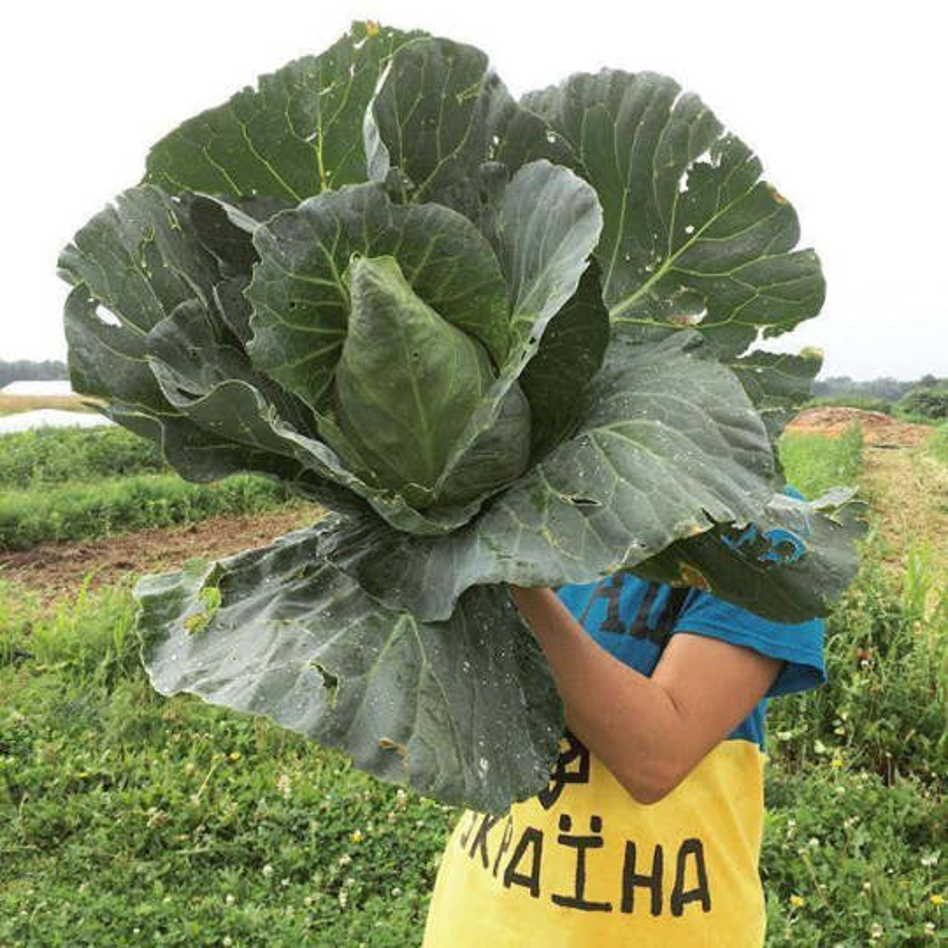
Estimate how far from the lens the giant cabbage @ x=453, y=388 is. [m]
Its depth is about 1.068 m.
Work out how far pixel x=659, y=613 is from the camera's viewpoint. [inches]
About 52.3 in from the camera.
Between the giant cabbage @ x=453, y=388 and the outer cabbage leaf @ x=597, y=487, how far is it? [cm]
The distance is about 13.3 cm.
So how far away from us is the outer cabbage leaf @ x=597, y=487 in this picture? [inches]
Roughly 40.4 in.
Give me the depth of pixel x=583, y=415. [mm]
The camera is 1104 mm from pixel x=583, y=415.
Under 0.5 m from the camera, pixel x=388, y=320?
no
